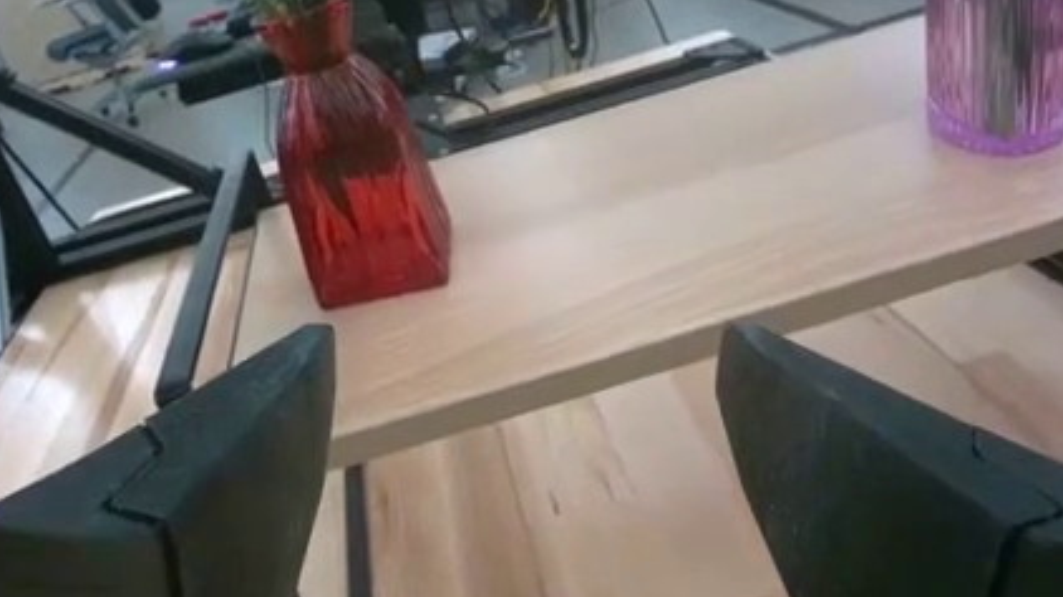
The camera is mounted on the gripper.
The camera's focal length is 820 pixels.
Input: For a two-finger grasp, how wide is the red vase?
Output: Just about 5cm.
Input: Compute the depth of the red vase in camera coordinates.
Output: Approximately 30cm.
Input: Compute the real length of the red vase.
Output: It comes to about 11cm.
